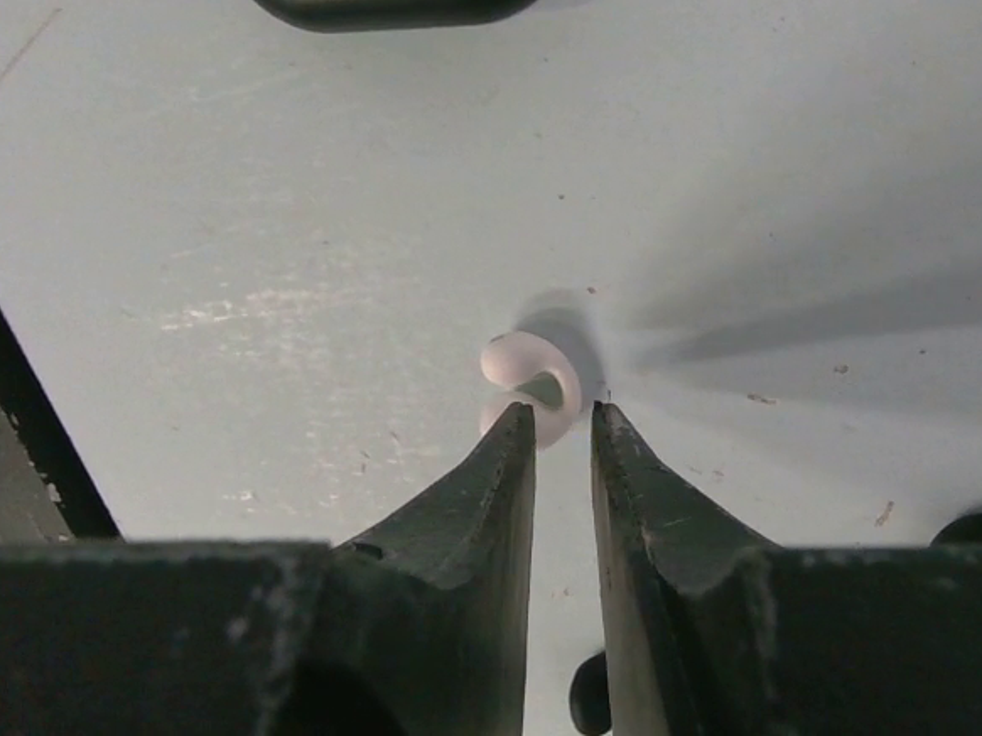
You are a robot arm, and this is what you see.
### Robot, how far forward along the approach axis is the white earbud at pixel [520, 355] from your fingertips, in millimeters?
18

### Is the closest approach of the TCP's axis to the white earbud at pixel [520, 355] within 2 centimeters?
yes

